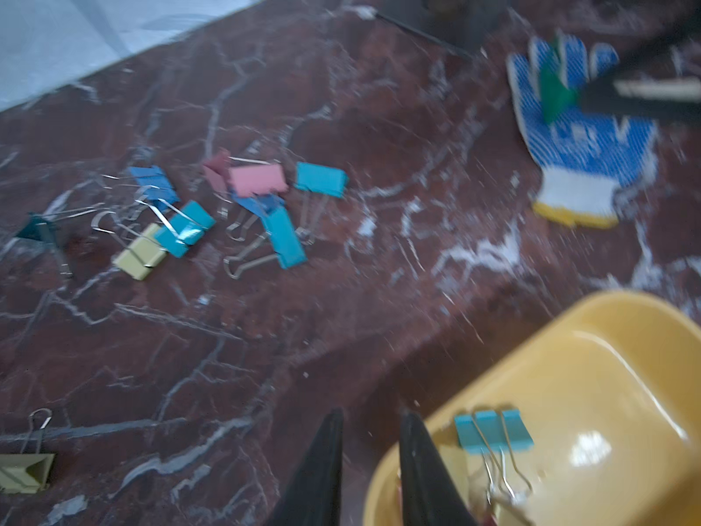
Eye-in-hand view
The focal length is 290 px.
What's the distance to the point at (x=357, y=222) from the camera position? Answer: ~302 mm
What depth would a depth sensor at the camera report for the point at (x=468, y=243)? Answer: ~279 mm
What is the distance between the camera and the storage box seen at (x=634, y=364)? Answer: ~222 mm
Determine the distance from the storage box seen at (x=634, y=364) to the point at (x=444, y=192). Answer: ~209 mm
Tell me the distance from the viewpoint to the point at (x=361, y=504). Answer: ~229 mm
Find the distance between the point at (x=590, y=192) and the camera. Answer: ~269 mm
The point at (x=479, y=310) vs the point at (x=482, y=457): is the first one nearer the camera? True or false? Answer: false
